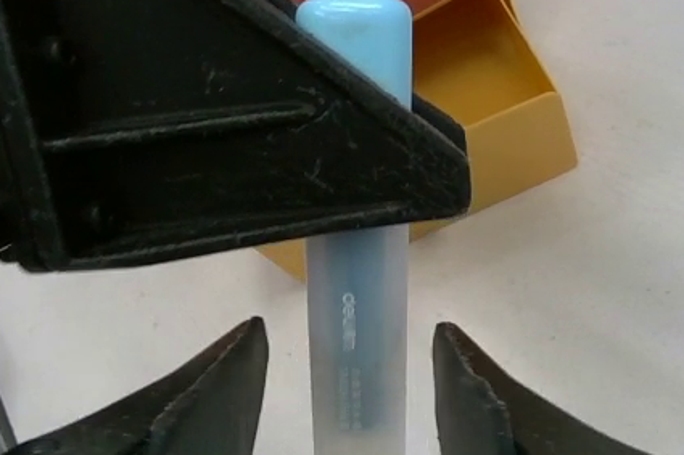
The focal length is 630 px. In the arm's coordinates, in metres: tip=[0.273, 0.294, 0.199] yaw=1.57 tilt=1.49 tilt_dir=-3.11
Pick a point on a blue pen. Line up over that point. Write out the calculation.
Blue pen: at (354, 267)
Where the gripper would land: (348, 338)
Gap right in the image ≈ 0.010 m
Gap up in the image ≈ 0.008 m
Image right, in the arm's axes = (cos(yaw), sin(yaw)) = (cos(1.57), sin(1.57)) = (0.001, 1.000)
Image up, in the arm's axes = (-sin(yaw), cos(yaw)) = (-1.000, 0.001)
Move = gap right * image right + gap up * image up = 0.010 * (0.001, 1.000) + 0.008 * (-1.000, 0.001) = (-0.008, 0.010) m
Target = tip + move = (0.273, 0.294) + (-0.008, 0.010) = (0.265, 0.304) m
Length of the move = sqrt((-0.008)^2 + 0.010^2) = 0.013 m
Already lined up (within 0.02 m)? 0.013 < 0.02, so yes
